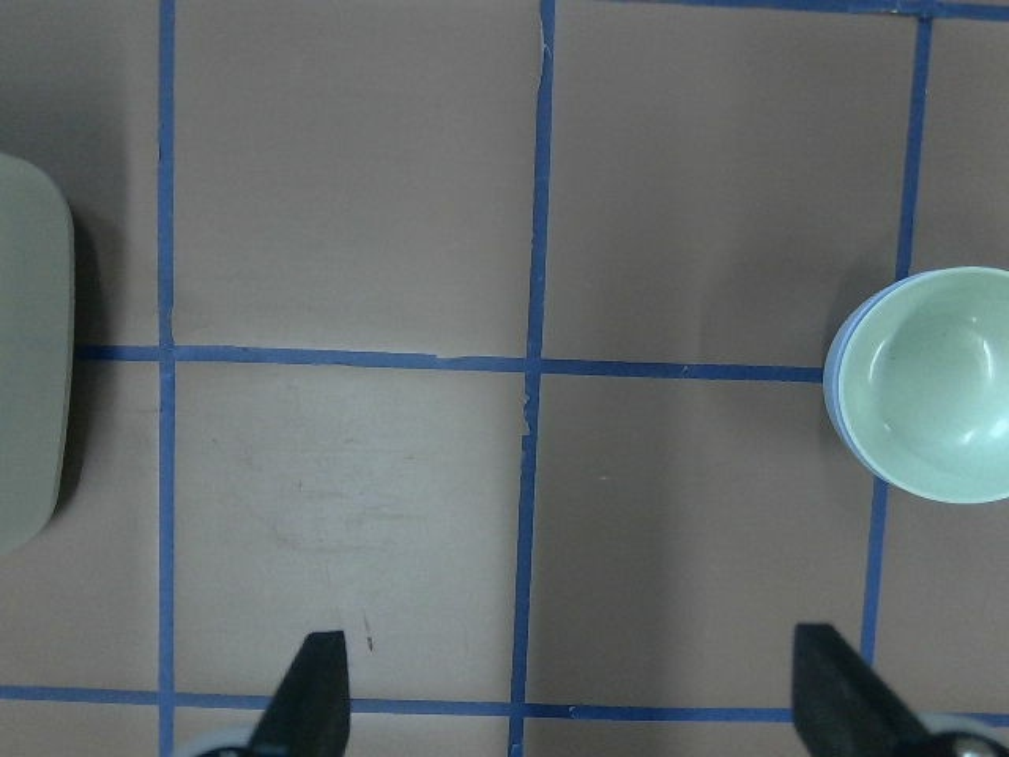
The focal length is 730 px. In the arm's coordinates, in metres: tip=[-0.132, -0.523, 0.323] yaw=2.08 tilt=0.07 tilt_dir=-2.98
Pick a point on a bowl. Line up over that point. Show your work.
Bowl: at (916, 371)
Spot straight below the gripper: (519, 446)
Error right in the image ≈ 0.262 m
Error up in the image ≈ 0.044 m
Image right, in the arm's axes = (cos(yaw), sin(yaw)) = (cos(2.08), sin(2.08)) = (-0.487, 0.873)
Image up, in the arm's axes = (-sin(yaw), cos(yaw)) = (-0.873, -0.487)
Move = error right × image right + error up × image up = 0.262 × (-0.487, 0.873) + 0.044 × (-0.873, -0.487) = (-0.166, 0.207) m
New position = tip + move = (-0.132, -0.523) + (-0.166, 0.207) = (-0.298, -0.316) m
Distance to move = √((-0.166)² + 0.207²) = 0.265 m
Lined up before moving (within 0.02 m)? 0.265 ≥ 0.02, so no
